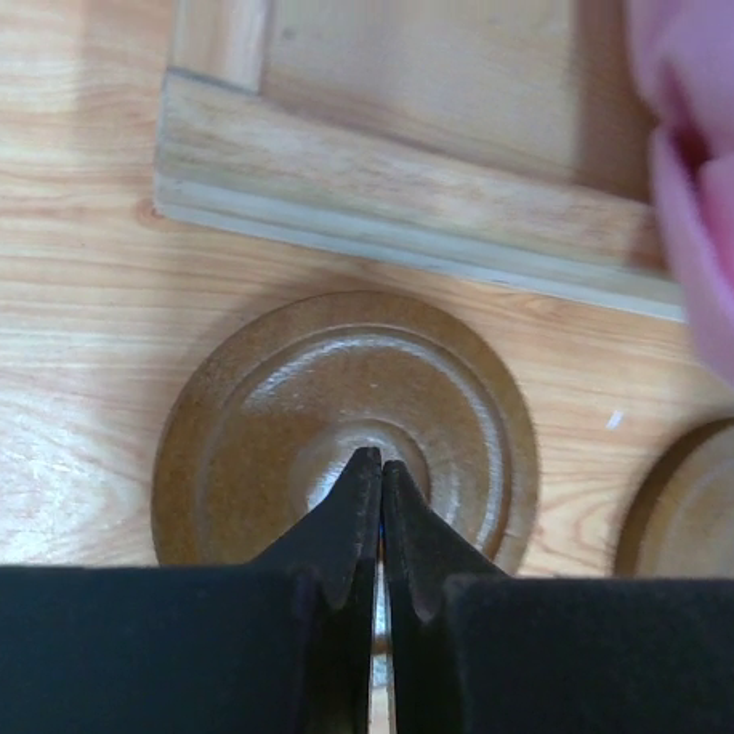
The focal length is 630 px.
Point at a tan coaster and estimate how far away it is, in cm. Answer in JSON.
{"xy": [332, 375], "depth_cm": 16.6}
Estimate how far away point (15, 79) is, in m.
0.143
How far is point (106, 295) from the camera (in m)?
0.153
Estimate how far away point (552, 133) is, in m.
0.188
